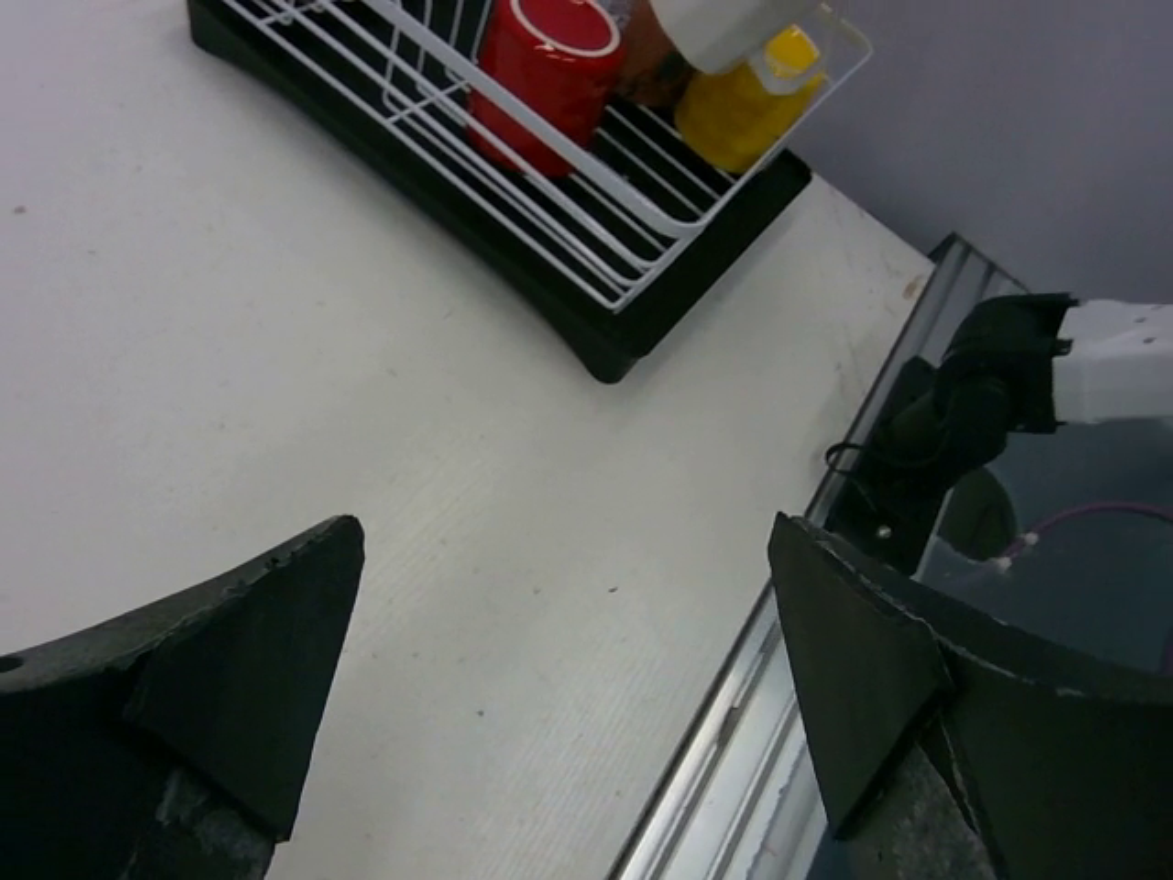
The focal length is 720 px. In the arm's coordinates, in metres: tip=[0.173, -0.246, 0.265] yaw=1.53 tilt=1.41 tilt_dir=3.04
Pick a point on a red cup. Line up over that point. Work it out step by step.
Red cup: at (552, 50)
Going straight down, the gripper lands at: (416, 752)
Offset right in the image ≈ 0.015 m
Offset up in the image ≈ 0.354 m
Image right, in the arm's axes = (cos(yaw), sin(yaw)) = (cos(1.53), sin(1.53)) = (0.041, 0.999)
Image up, in the arm's axes = (-sin(yaw), cos(yaw)) = (-0.999, 0.041)
Move = offset right × image right + offset up × image up = 0.015 × (0.041, 0.999) + 0.354 × (-0.999, 0.041) = (-0.353, 0.029) m
New position = tip + move = (0.173, -0.246) + (-0.353, 0.029) = (-0.180, -0.217) m
Length of the move = √((-0.353)² + 0.029²) = 0.354 m
Already lined up (within 0.02 m)? 0.354 ≥ 0.02, so no
